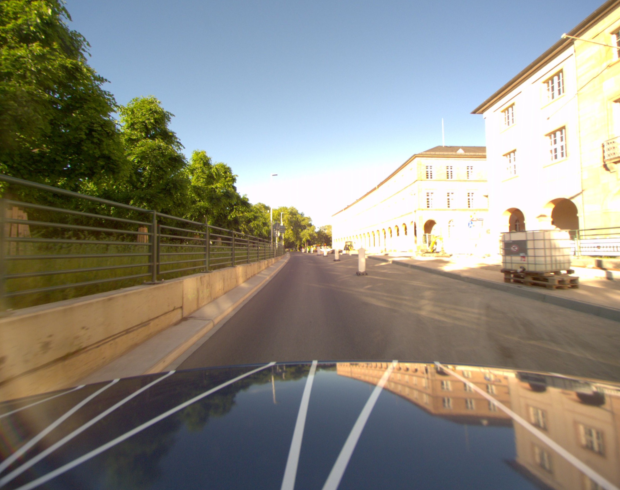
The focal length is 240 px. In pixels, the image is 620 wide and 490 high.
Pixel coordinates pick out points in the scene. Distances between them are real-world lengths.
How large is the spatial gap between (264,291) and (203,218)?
53.9 ft

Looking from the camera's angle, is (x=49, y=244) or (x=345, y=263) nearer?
(x=49, y=244)

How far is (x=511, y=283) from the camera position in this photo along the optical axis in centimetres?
652

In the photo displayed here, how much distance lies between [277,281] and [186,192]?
11.2 m

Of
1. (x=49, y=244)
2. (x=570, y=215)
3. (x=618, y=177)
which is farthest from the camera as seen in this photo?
(x=570, y=215)

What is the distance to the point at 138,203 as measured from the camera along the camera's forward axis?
41.5 ft

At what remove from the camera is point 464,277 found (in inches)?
336

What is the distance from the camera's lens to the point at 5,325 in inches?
99.0

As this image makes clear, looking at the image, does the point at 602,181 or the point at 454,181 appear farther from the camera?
the point at 454,181

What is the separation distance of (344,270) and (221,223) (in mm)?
19841

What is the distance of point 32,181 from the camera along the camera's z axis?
29.5 feet

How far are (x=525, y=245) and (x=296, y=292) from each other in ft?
21.2

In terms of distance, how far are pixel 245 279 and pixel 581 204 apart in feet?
62.7

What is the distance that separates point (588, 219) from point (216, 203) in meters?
24.9

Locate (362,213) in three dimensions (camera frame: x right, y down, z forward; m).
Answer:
(13.48, -8.15, 60.16)

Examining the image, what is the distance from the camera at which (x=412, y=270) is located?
478 inches

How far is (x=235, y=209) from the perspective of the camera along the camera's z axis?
28.0 m

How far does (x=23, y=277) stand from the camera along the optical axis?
7.38ft

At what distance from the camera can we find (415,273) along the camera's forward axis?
10.8 m

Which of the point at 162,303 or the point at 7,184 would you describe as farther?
the point at 7,184

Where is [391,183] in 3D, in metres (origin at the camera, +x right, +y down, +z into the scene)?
(14.75, -10.99, 42.02)

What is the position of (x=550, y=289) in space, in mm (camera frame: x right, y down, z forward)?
(5798, 1074, 5584)

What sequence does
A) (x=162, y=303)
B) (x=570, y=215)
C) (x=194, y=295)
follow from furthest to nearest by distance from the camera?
1. (x=570, y=215)
2. (x=194, y=295)
3. (x=162, y=303)
